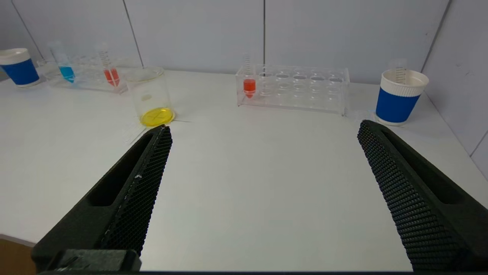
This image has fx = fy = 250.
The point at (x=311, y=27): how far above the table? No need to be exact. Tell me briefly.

Measured up from the table, the point at (x=311, y=27) is at 13 centimeters.

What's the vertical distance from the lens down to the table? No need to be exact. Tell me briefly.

The camera is 29 centimeters above the table.

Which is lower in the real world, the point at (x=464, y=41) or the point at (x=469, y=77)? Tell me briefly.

Of the point at (x=464, y=41) and the point at (x=469, y=77), the point at (x=469, y=77) is lower.

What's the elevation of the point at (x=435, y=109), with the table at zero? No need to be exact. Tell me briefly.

The point at (x=435, y=109) is 0 centimeters above the table.

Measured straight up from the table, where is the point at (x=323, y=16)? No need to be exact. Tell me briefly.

The point at (x=323, y=16) is 15 centimeters above the table.

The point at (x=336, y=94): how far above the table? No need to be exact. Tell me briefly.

The point at (x=336, y=94) is 3 centimeters above the table.

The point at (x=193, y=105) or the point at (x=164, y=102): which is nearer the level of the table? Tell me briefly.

The one that's lower is the point at (x=193, y=105).

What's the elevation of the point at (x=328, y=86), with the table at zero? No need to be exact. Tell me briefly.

Measured up from the table, the point at (x=328, y=86) is at 4 centimeters.

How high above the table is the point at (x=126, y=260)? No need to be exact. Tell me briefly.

Measured up from the table, the point at (x=126, y=260) is at 23 centimeters.

